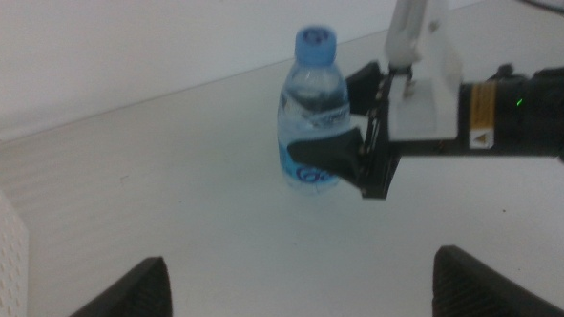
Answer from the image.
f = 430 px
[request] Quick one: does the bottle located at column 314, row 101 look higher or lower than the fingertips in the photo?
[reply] higher
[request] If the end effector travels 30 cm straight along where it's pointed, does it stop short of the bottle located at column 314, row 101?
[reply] no
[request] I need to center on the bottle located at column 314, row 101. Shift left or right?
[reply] right
